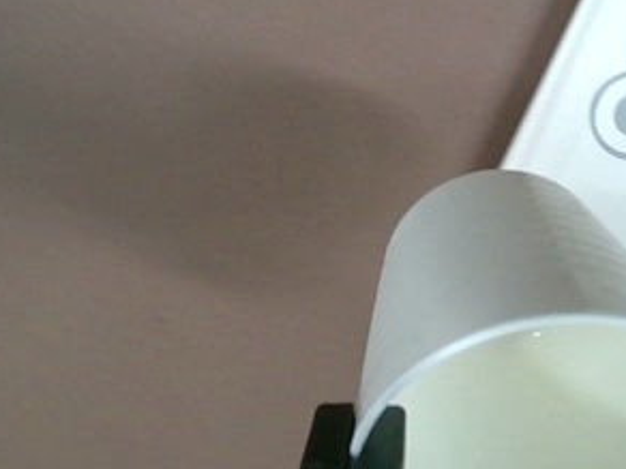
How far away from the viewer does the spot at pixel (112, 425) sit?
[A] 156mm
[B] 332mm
[B] 332mm

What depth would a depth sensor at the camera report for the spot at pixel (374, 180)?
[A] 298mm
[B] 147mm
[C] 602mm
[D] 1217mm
[A] 298mm

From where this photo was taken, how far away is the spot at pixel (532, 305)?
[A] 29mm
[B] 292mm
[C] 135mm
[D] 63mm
[C] 135mm

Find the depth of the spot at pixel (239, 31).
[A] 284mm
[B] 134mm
[A] 284mm

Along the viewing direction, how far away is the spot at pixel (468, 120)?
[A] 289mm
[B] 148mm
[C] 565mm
[A] 289mm

